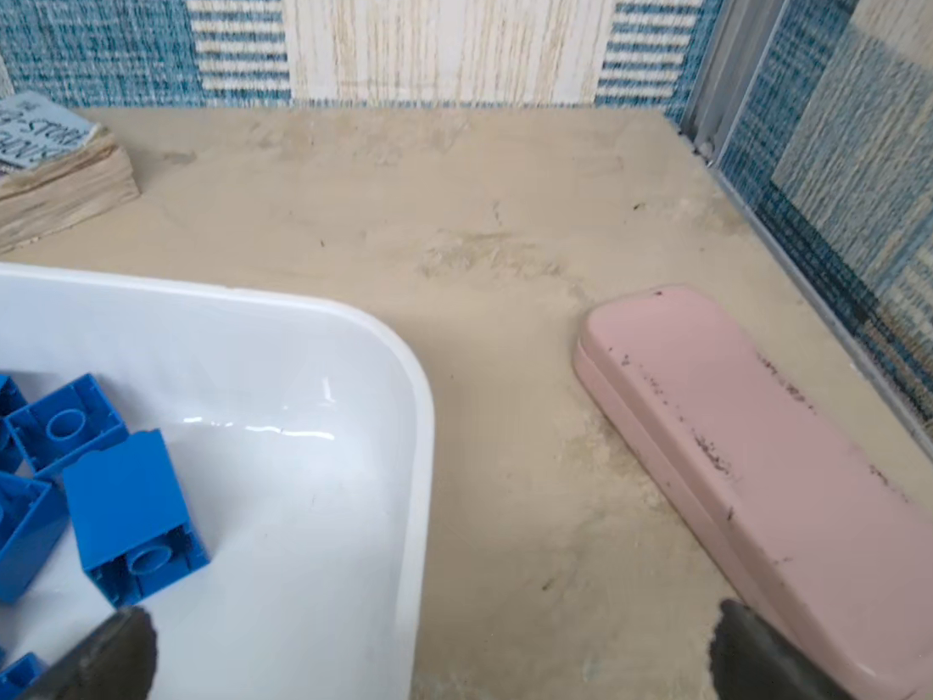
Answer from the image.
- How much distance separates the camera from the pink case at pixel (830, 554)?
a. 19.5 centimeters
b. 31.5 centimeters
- a.
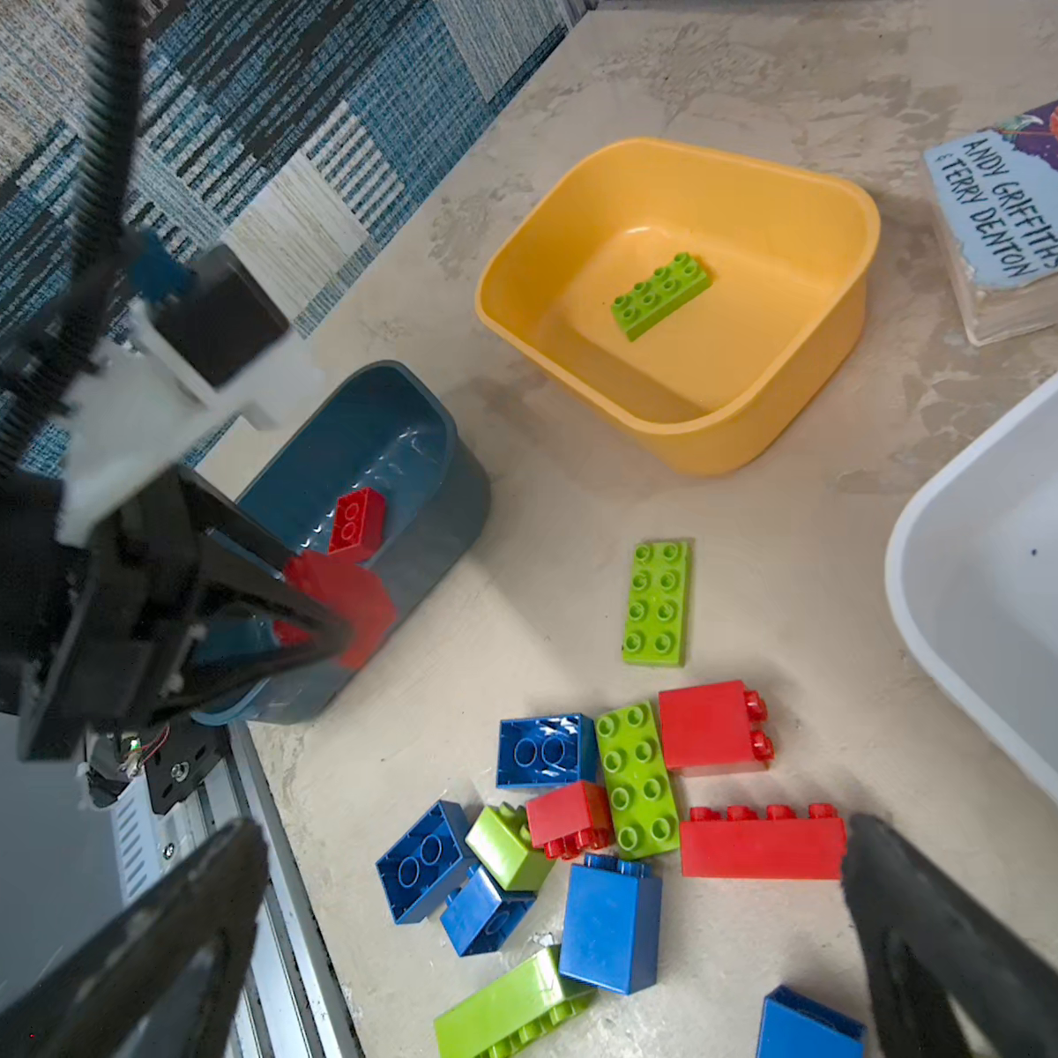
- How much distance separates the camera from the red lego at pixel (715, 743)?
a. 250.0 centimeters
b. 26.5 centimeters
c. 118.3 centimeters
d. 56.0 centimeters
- b.
